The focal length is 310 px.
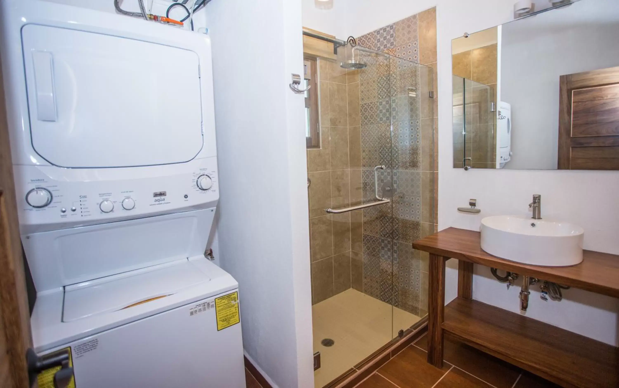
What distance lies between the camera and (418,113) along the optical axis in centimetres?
204

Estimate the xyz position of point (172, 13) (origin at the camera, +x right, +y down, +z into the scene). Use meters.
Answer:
(-0.78, -1.02, 1.75)

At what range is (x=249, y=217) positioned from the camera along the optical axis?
5.18ft

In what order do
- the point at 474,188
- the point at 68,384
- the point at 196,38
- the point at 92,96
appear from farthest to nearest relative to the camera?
1. the point at 474,188
2. the point at 196,38
3. the point at 92,96
4. the point at 68,384

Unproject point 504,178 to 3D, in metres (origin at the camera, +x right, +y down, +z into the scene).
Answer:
(1.10, -0.09, 1.74)

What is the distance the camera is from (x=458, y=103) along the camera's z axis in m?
1.88

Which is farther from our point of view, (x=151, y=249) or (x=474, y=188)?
(x=474, y=188)

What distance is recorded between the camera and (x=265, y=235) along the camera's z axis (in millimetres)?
1464

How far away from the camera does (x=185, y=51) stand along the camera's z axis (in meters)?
1.37

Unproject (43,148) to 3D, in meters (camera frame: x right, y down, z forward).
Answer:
(-0.94, -0.16, 1.09)

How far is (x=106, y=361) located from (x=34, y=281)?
468 millimetres

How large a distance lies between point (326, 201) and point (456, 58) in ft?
3.80

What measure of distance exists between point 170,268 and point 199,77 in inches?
35.6

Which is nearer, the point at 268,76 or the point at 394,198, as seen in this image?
the point at 268,76

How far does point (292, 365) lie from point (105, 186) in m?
1.10

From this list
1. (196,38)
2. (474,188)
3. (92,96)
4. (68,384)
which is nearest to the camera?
(68,384)

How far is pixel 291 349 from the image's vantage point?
4.56ft

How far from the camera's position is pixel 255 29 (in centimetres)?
135

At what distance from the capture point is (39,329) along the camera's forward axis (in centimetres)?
100

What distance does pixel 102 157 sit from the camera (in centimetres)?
120

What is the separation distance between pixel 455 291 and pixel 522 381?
58 cm

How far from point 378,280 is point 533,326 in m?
0.91

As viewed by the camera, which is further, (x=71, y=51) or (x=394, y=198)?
(x=394, y=198)
